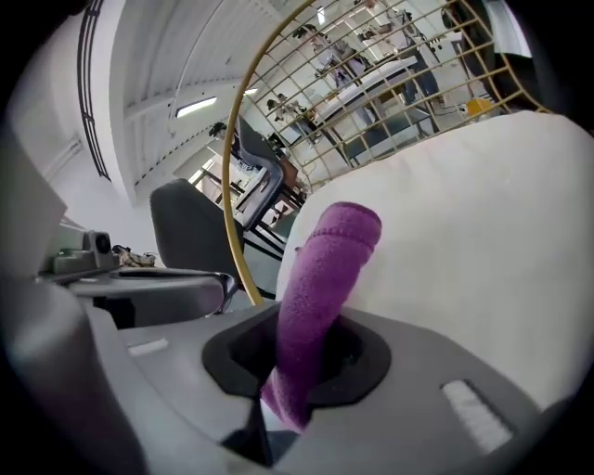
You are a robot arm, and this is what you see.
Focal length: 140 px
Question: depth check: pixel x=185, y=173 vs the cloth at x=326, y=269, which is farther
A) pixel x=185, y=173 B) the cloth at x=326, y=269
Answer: A

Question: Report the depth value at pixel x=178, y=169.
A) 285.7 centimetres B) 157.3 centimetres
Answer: A

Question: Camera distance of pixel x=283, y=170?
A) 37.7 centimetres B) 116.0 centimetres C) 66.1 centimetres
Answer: C

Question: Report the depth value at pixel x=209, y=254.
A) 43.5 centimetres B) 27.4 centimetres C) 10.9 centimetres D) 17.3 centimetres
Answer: A

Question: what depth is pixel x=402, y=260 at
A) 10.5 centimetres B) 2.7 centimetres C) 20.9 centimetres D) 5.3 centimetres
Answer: A

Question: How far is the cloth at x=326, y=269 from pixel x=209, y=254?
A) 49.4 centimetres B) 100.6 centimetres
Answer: A

